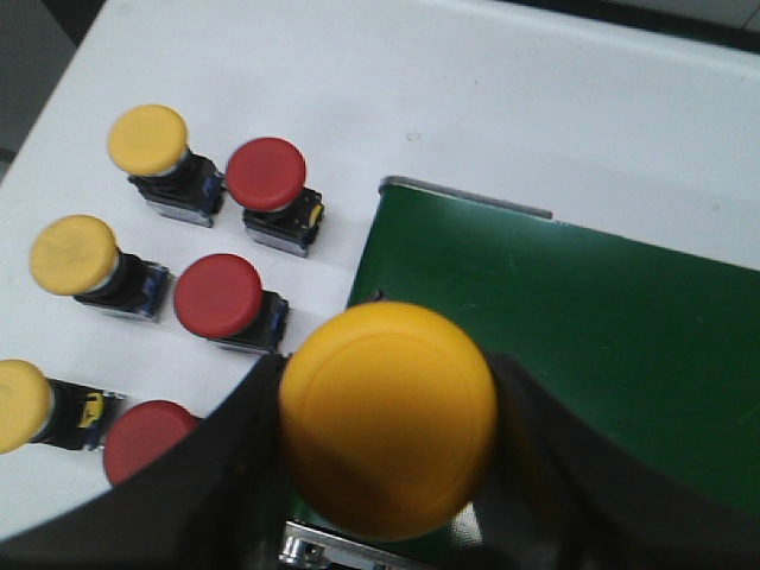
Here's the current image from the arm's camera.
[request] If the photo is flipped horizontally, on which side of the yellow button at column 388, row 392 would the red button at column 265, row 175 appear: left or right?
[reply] right
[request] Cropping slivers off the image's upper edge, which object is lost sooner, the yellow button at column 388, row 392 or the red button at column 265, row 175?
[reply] the red button
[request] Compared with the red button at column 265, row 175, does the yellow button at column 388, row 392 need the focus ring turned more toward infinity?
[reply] no
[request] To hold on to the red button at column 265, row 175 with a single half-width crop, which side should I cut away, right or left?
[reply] right
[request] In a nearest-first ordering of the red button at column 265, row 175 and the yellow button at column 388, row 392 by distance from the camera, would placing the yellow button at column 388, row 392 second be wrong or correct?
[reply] wrong
